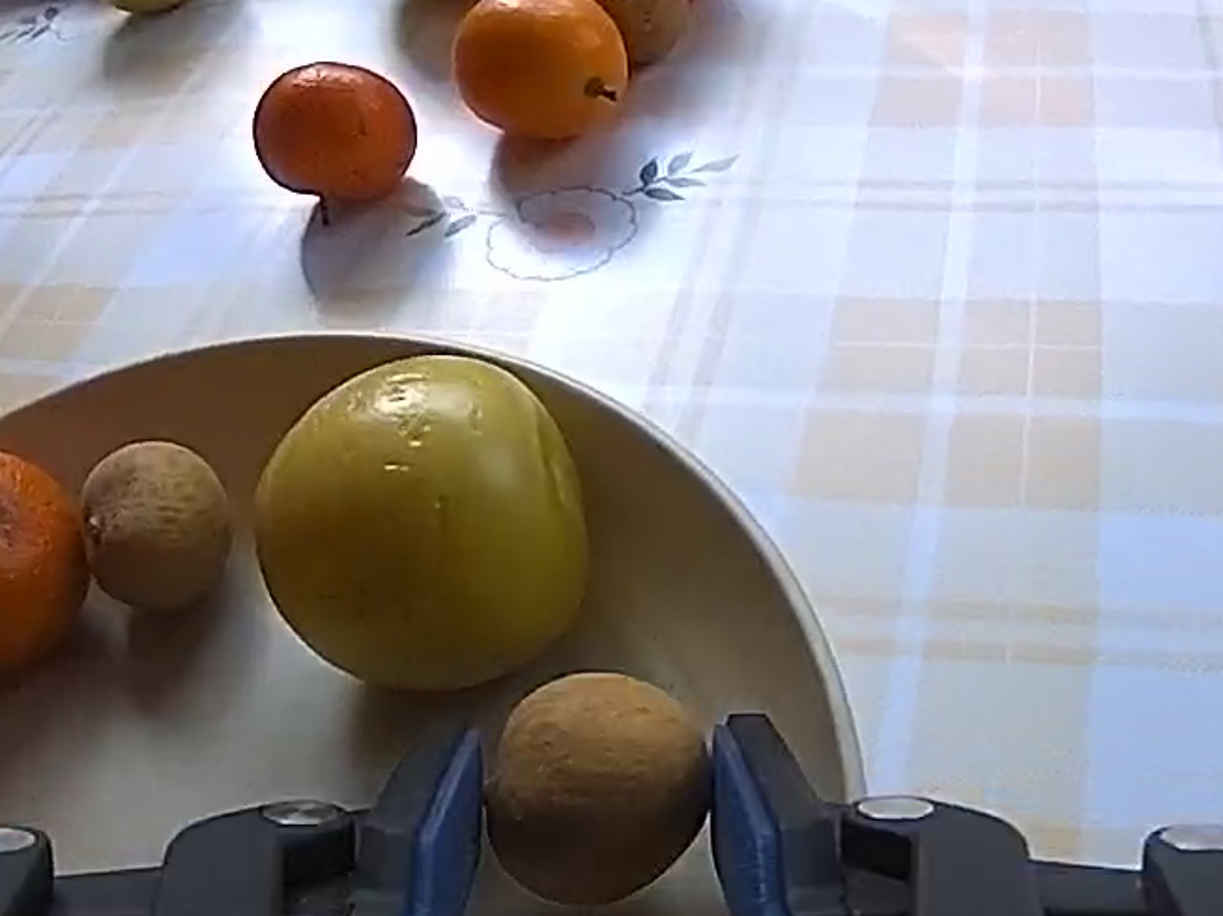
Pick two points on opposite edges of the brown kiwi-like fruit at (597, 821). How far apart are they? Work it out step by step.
Real size ≈ 2.5 cm
Edge pixels: (597, 672), (597, 905)
Size in pixels = 905 - 672 = 233 px
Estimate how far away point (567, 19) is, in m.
0.291
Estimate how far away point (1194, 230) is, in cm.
24.6
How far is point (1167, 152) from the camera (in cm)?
26.3
